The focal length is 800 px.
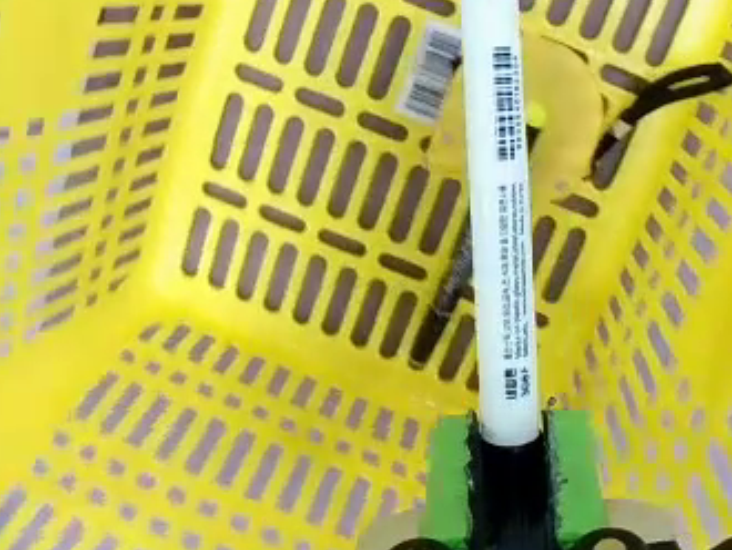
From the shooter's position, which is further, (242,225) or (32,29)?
(242,225)

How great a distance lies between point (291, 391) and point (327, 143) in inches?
4.15

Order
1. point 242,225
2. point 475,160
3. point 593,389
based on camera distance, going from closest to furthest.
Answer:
point 475,160
point 593,389
point 242,225

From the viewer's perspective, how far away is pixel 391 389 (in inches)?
13.98

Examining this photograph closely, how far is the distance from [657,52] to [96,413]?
10.16 inches

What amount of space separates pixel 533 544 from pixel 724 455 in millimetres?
85

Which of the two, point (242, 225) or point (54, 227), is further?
point (242, 225)

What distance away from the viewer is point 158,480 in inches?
11.06

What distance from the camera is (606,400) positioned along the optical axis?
0.925ft

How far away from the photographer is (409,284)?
341 millimetres

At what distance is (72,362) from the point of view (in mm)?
306

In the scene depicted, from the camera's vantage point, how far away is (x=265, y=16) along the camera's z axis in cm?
31.4

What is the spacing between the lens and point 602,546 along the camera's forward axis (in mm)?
102

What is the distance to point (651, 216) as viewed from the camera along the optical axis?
295mm

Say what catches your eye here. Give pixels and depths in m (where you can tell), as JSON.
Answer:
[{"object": "yellow tape measure", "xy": [555, 118], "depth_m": 0.282}, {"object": "slim dark pen", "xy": [458, 289]}, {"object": "basket", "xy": [65, 16], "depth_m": 0.225}]

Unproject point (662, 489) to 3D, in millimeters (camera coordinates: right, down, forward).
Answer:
(85, 64, 217)

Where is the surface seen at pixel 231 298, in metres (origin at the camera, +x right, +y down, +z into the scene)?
(-0.061, 0.011, 0.361)

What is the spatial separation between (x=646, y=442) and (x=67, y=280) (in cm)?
21.6
